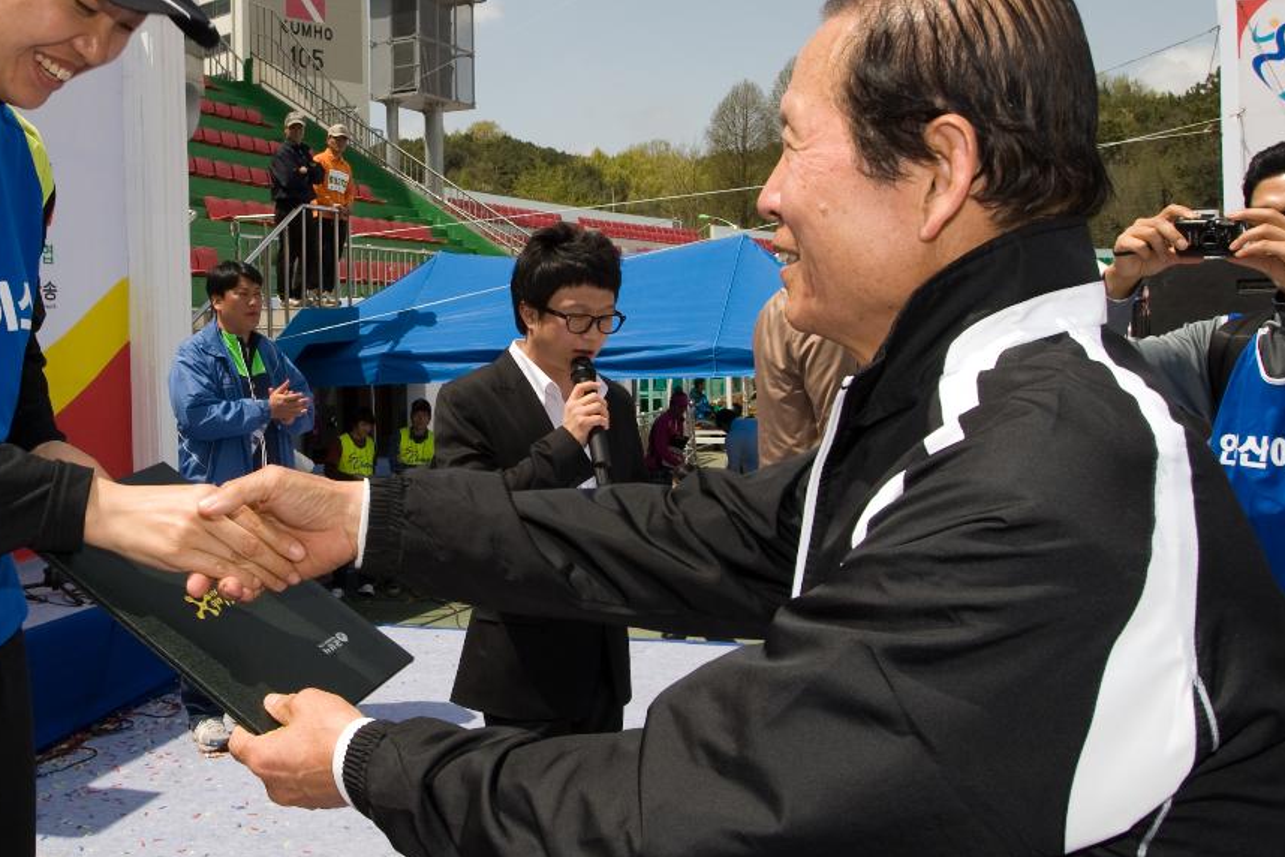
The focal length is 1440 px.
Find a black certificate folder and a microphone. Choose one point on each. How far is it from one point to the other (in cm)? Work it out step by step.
Black certificate folder: at (240, 630), depth ≈ 125.4 cm
Microphone: at (596, 433), depth ≈ 217.5 cm
Offset in the image plane ≈ 43.1 cm
Depth offset = 217.5 - 125.4 = 92.1 cm
Straight-line distance = sqrt(offset in the image plane^2 + depth offset^2) = sqrt(43.1^2 + 92.1^2) = 101.7 cm
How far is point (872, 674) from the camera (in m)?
0.79
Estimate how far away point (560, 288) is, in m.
2.34
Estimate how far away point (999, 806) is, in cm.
77.3
